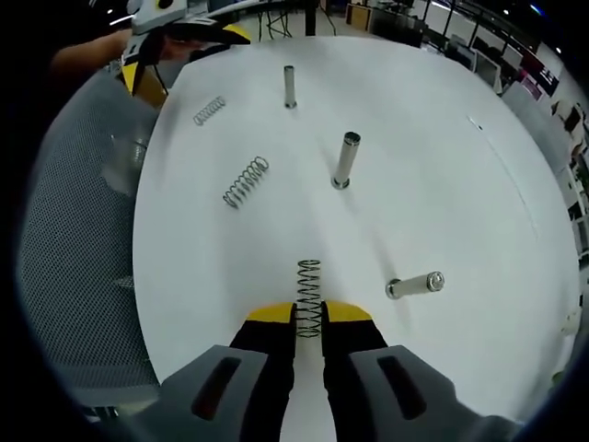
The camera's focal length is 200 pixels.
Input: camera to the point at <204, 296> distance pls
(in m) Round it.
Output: around 0.13 meters
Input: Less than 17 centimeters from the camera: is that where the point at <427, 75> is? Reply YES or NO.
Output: NO
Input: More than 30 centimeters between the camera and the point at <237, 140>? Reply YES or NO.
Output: NO
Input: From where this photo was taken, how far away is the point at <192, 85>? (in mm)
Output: around 280 millimeters
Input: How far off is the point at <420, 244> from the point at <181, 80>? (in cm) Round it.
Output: around 54 centimeters
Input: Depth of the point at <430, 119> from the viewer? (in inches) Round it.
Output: around 9 inches
